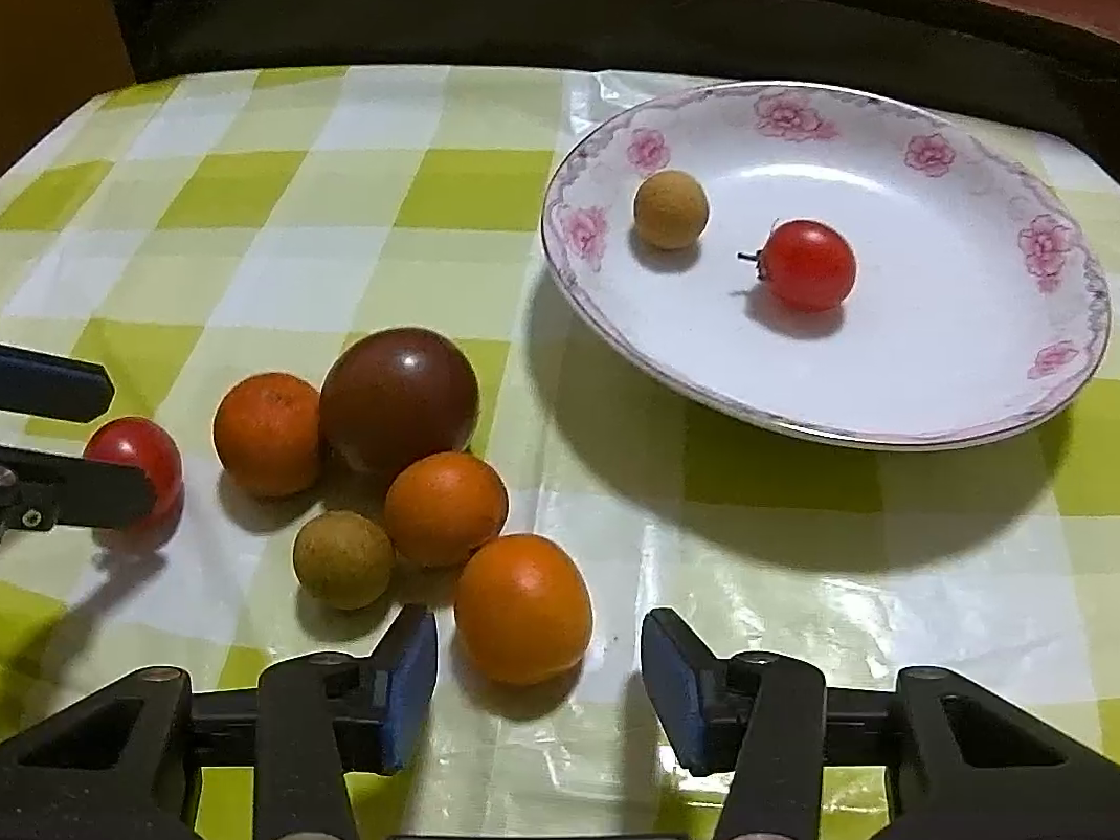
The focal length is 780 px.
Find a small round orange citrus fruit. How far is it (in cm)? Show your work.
Pixel: (522, 598)
Opposite edges: (501, 538), (542, 680)
Size in the image = √((542 − 501)² + (680 − 538)²) = 148 px
Real size ≈ 3.3 cm
Distance = focal length × real size ÷ size in the image = 780 × 3.3 ÷ 148 = 17.4 cm
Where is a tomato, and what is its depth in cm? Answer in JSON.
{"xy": [807, 263], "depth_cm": 21.9}
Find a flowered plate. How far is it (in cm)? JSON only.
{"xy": [969, 329], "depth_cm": 22.2}
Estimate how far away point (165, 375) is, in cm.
24.2
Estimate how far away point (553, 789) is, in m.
0.157
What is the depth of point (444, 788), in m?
0.159
